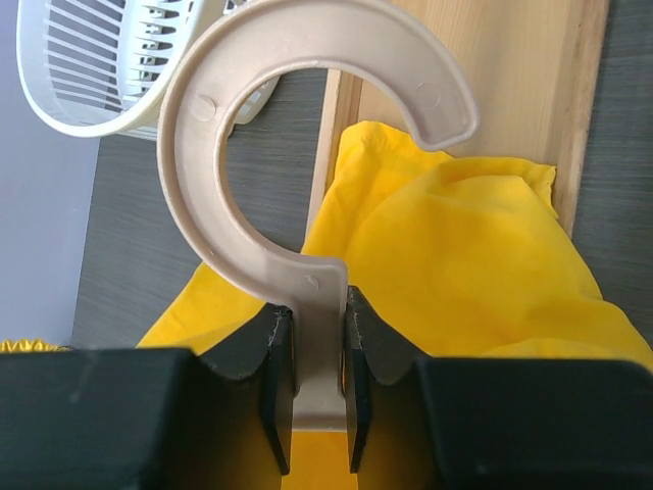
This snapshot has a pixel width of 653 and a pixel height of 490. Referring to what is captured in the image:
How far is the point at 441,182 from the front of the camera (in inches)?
13.03

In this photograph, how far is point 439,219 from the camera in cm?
32.6

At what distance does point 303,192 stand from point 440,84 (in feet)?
1.275

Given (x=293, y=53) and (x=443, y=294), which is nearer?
(x=293, y=53)

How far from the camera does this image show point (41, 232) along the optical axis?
2.308 feet

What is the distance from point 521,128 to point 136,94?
1.902ft

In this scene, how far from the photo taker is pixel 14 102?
64.3 cm

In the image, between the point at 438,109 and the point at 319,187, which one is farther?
the point at 319,187

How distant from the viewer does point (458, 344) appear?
0.325 metres

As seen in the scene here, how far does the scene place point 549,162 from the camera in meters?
0.342

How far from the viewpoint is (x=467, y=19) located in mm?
384

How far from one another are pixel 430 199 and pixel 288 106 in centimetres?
25.8

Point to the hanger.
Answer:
(190, 153)

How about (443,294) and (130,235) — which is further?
(130,235)

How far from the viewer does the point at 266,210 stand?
0.513 m

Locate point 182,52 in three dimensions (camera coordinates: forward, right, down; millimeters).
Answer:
(365, -134, -177)

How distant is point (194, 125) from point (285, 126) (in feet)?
1.380

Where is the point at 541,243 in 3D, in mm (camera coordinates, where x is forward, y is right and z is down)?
(270, 145, -1)
